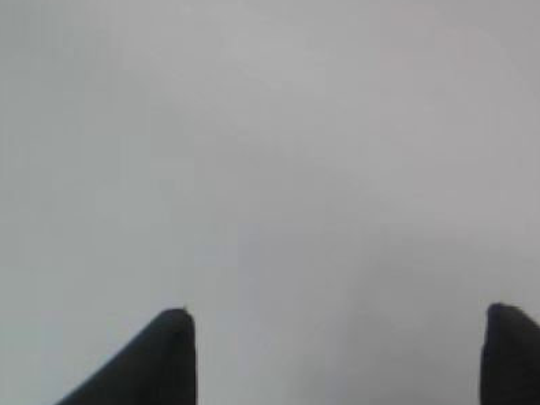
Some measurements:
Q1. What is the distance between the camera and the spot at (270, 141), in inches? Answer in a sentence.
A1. Seen from the camera, the spot at (270, 141) lies at a depth of 13.7 inches.

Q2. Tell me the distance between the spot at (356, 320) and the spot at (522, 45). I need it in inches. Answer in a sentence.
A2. The distance of the spot at (356, 320) from the spot at (522, 45) is about 6.6 inches.

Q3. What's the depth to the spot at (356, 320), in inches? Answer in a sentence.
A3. The spot at (356, 320) sits 14.1 inches from the camera.

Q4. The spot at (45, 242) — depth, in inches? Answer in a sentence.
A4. The distance between the lens and the spot at (45, 242) is 14.4 inches.

